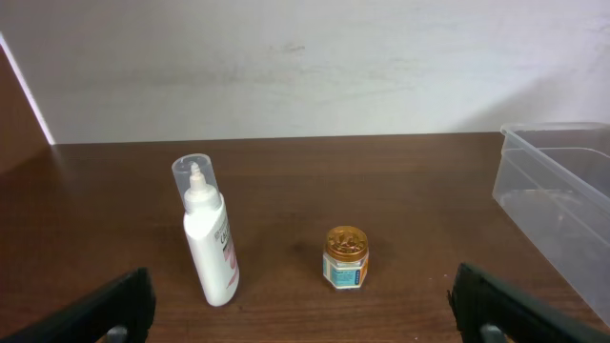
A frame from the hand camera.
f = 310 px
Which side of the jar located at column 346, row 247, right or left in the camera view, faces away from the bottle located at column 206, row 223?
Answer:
right
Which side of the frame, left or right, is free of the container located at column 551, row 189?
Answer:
left
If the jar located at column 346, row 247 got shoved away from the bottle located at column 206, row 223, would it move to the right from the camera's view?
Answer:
yes
